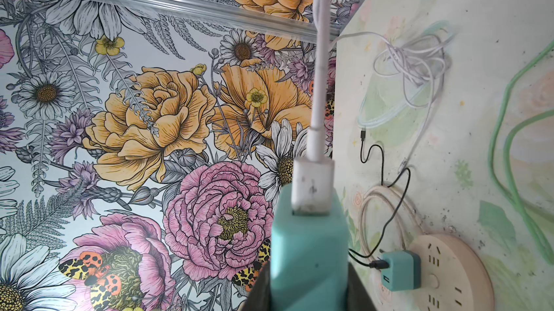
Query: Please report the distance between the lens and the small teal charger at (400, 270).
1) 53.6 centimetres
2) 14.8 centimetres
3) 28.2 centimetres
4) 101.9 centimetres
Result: 3
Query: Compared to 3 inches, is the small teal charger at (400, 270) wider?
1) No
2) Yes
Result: 1
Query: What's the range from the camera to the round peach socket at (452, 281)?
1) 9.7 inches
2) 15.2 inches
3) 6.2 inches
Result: 1
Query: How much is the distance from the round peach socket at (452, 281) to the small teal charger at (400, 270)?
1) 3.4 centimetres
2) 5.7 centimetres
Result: 2
